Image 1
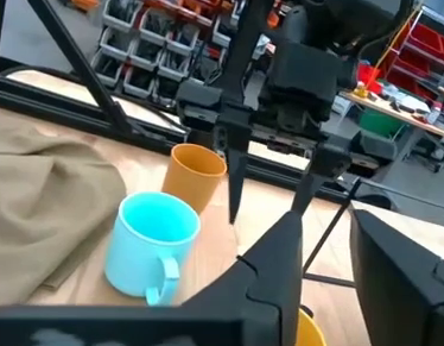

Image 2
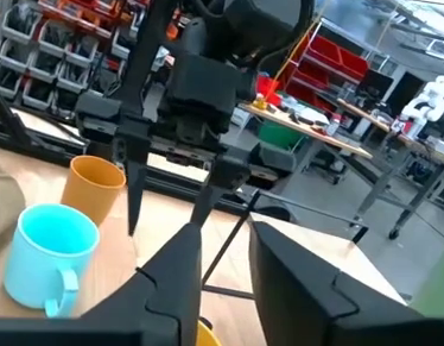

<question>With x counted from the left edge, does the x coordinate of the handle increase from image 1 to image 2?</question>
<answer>no</answer>
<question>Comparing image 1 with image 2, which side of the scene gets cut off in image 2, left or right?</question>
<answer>left</answer>
